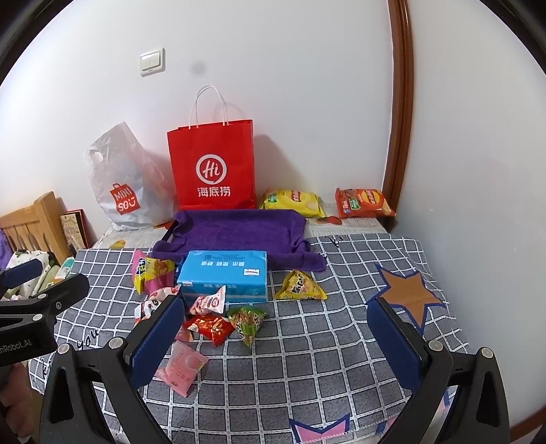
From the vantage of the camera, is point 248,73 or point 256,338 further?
point 248,73

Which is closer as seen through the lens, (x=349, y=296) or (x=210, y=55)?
(x=349, y=296)

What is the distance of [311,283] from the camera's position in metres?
0.365

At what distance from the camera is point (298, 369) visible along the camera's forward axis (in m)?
0.253

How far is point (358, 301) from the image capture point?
1.172ft

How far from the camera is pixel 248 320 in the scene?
0.901 ft

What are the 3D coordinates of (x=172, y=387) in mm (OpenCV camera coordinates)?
(-139, 221, 207)

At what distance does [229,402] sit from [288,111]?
692mm

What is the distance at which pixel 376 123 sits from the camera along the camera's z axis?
608 millimetres

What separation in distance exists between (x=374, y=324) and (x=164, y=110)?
726mm

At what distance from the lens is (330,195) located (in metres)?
0.726

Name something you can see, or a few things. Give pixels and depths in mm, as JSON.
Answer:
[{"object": "pink-and-yellow bag", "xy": [151, 272], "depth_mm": 348}, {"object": "yellow triangular packet", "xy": [301, 286], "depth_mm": 353}, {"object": "pink packet", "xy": [181, 367], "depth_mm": 227}, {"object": "purple towel-lined tray", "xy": [236, 232], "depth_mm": 558}, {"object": "red paper bag", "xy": [213, 167], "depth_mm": 544}, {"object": "blue box", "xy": [225, 276], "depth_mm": 345}]

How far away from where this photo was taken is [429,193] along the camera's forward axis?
1.666 feet

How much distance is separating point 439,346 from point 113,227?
0.790m

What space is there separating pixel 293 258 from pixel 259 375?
0.767 feet

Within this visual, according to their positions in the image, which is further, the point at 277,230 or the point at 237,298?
the point at 277,230

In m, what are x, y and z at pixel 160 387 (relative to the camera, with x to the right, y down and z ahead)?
(-0.163, 0.232, 0.211)

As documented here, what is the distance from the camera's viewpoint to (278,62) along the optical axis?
1.677 ft
